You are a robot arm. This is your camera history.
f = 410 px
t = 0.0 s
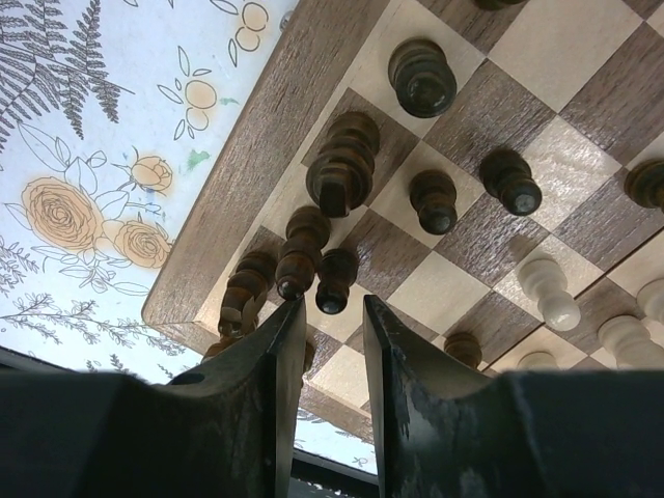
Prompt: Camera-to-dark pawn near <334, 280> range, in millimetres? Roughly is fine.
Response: The dark pawn near <334, 280> sits about 144 millimetres away.

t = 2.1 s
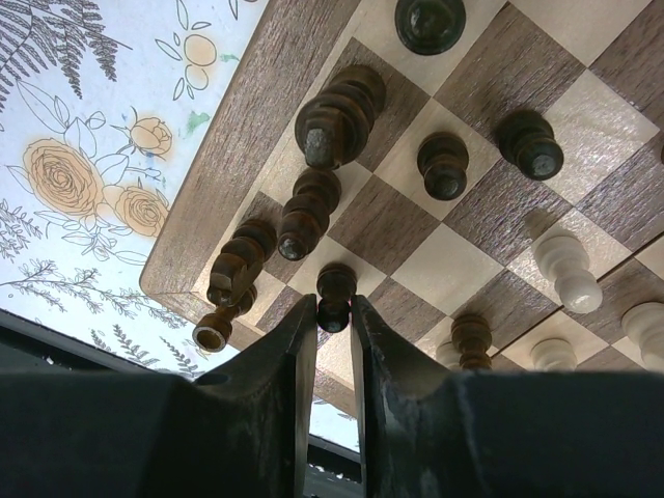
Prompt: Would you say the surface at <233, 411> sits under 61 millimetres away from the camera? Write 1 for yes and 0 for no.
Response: 1

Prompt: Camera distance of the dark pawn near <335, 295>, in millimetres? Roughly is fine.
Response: About 150 millimetres from the camera.

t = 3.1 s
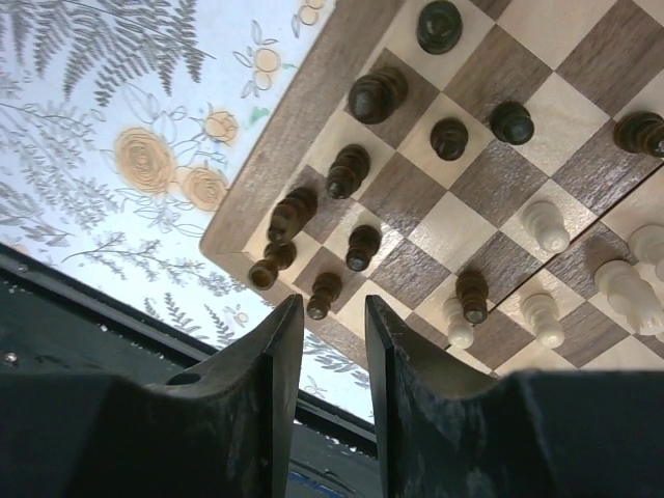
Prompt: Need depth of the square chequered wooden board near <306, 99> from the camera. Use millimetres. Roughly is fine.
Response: Maybe 182 millimetres.

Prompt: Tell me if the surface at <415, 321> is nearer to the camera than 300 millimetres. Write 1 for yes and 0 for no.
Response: 1

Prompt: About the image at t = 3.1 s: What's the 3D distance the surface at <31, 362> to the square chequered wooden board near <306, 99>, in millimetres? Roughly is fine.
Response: Best guess: 334 millimetres.

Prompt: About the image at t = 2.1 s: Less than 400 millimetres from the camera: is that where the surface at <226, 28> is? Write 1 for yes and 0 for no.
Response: 1

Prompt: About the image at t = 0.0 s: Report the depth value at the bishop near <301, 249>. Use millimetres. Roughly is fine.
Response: Around 130 millimetres.

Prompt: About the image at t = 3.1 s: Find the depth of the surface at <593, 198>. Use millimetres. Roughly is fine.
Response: I'd say 173 millimetres.

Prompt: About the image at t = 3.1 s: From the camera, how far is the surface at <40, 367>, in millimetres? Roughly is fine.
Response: 342 millimetres from the camera.

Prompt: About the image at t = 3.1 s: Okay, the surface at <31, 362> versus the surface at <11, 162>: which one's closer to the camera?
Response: The nearer one is the surface at <11, 162>.

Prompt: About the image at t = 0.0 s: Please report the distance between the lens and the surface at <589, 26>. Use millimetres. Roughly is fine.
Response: 115 millimetres, roughly.

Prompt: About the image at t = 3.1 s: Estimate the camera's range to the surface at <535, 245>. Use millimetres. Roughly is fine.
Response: It's about 187 millimetres away.

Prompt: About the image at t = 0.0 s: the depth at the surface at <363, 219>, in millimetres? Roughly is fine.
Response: Maybe 153 millimetres.

